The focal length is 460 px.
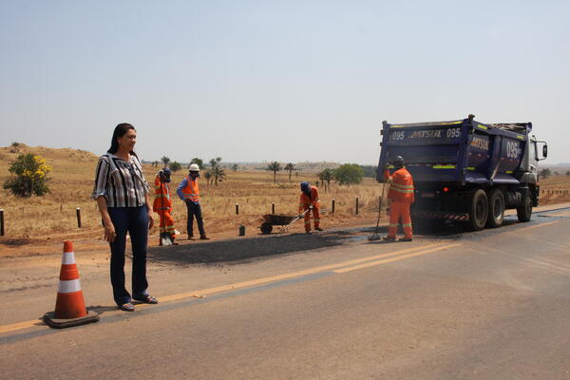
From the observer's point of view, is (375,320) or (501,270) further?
(501,270)

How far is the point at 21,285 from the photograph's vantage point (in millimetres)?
5395

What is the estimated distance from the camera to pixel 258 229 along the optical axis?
559 inches

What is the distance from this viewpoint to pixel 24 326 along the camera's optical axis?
3.97 metres

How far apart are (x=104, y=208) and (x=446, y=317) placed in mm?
3474

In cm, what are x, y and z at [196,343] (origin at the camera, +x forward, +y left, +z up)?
(371, 71, -123)

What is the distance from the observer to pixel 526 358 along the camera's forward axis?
11.9 ft

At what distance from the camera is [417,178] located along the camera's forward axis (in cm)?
1198

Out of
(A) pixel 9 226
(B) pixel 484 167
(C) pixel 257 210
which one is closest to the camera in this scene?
(B) pixel 484 167

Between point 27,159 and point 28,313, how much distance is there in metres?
35.3

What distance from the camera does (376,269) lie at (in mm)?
6809

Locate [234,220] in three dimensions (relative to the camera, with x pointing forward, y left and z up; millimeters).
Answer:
(16531, 1818, -1104)

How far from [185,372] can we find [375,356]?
1428 mm

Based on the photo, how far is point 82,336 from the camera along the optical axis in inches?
149

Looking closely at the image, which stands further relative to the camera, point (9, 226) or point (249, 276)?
point (9, 226)

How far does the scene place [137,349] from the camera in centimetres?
355

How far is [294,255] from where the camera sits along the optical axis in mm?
7918

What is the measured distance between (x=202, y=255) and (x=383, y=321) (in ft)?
13.4

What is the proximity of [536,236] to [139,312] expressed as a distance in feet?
32.7

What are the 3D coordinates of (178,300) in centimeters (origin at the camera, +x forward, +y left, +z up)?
(491, 113, -117)

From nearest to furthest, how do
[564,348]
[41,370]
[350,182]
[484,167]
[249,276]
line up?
[41,370] < [564,348] < [249,276] < [484,167] < [350,182]

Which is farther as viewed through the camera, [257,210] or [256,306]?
[257,210]

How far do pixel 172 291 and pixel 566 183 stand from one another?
69.6m
